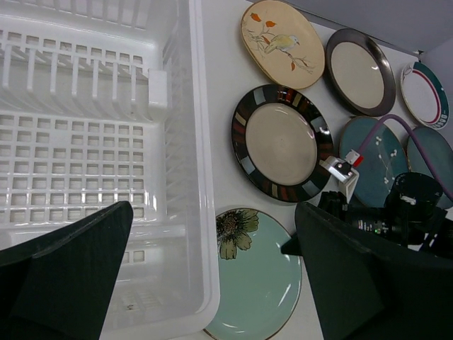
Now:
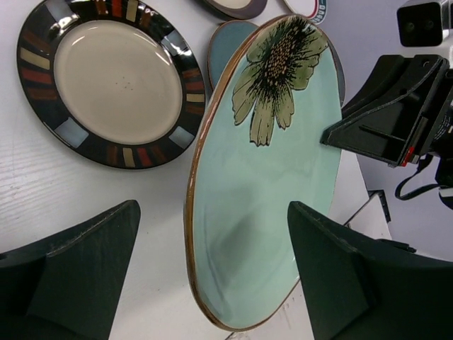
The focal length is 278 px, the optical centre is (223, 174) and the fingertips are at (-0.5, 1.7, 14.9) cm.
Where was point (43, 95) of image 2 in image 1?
[239, 139]
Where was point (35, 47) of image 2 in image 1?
[242, 113]
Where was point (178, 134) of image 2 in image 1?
[308, 185]
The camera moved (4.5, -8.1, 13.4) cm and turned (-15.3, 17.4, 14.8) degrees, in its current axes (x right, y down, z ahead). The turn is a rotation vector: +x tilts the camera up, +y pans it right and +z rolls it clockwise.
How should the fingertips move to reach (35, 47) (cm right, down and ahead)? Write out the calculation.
In image 1: (242, 113)
Lens distortion: small
Corrected for the turn = (242, 113) rotated by (15.3, -17.4, -14.8) degrees = (125, 33)
Parallax in x = 125 - 35 = 90 px
Pixels from centre = 125 - 223 = -98 px
Depth = (focal length * move right - pixels from centre * move ahead) / parallax = (278 * 4.5 - (-98) * 13.4) / 90 = (1251 - (-1313.2)) / 90 = 2564.2 / 90 = 28.5 cm
Right of the camera ~ -19.6 cm
Down from the camera ~ -13.1 cm
Offset = (right, down, depth) - fingertips = (-19.6, -13.1, 28.5) - (-0.5, 1.7, 14.9) = (-19.1, -14.8, 13.6) cm
If I closed now, would that point be between the fingertips? no
